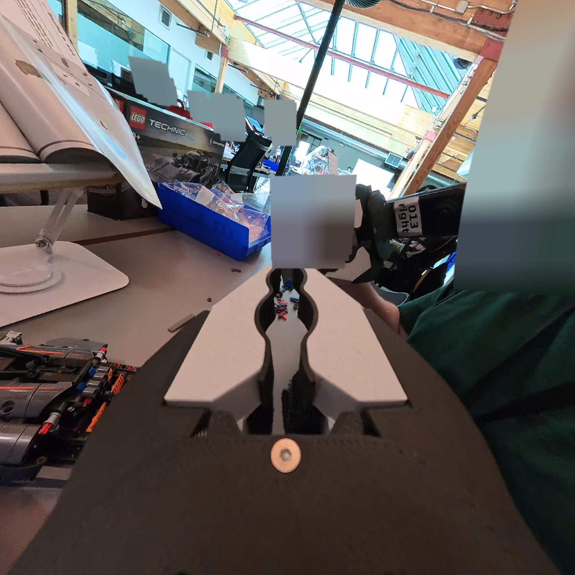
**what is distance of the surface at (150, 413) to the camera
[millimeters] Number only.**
60

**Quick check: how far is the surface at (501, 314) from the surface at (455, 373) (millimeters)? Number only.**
88

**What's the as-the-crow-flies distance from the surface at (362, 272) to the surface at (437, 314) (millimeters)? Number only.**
207

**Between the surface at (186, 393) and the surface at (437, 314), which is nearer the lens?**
surface at (186, 393)

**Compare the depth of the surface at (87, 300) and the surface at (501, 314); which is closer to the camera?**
surface at (501, 314)

